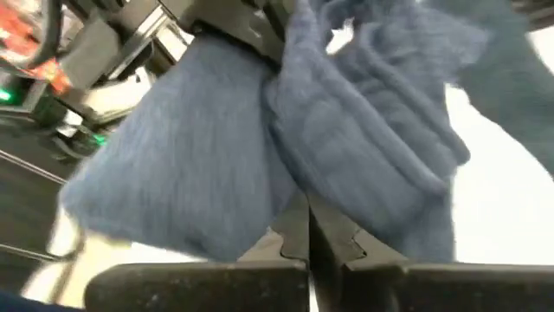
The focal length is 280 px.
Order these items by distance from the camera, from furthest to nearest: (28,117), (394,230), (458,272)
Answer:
1. (28,117)
2. (394,230)
3. (458,272)

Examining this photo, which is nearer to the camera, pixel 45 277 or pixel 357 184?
pixel 357 184

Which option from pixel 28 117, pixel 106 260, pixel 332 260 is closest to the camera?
pixel 332 260

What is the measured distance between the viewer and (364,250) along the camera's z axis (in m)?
0.062

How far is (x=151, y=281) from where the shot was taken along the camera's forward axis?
3.5 centimetres

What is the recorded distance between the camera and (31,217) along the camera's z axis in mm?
1487

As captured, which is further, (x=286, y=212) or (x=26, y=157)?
(x=26, y=157)

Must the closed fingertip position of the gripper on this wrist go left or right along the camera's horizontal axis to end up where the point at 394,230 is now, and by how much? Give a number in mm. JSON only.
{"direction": "right", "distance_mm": 34}

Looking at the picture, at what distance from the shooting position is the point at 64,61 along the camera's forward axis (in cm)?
12.2

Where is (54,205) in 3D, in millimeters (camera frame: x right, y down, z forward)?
(-1291, 282, 1612)

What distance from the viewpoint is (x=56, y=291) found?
1393mm

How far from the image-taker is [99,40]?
128mm

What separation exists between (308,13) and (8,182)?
1.904 metres

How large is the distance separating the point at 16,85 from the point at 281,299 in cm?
50.1

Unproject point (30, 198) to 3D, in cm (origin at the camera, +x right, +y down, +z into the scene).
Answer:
(-133.7, 22.6, 150.5)

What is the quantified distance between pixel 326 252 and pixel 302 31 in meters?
0.112

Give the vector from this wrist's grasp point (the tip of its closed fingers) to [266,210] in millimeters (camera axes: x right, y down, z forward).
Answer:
(-15, 2, 2)

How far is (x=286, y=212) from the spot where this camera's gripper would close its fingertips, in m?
0.027

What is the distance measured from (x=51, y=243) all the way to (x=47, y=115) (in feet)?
5.229

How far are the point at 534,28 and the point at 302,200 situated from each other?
0.267m

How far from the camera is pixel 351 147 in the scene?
0.380 ft

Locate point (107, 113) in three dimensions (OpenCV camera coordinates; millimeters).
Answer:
(-275, -71, 451)

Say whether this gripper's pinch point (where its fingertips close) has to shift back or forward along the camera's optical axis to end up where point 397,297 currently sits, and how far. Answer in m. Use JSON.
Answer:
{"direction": "back", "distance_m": 0.068}

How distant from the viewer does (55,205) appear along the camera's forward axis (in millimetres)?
1617

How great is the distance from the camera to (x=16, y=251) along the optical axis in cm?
138.6

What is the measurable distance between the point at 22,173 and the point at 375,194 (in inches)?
77.98
